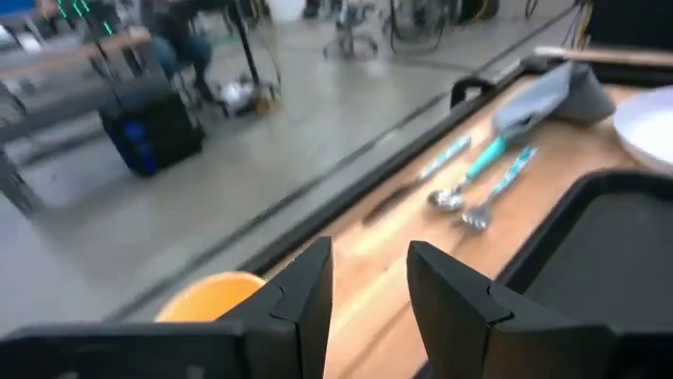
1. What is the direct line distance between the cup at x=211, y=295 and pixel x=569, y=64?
21.2 inches
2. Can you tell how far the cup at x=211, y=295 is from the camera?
12.6 inches
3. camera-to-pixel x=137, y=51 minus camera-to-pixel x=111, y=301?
27.6 inches
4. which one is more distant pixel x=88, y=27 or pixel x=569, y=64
pixel x=88, y=27
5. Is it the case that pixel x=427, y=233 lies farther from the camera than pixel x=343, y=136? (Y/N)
N
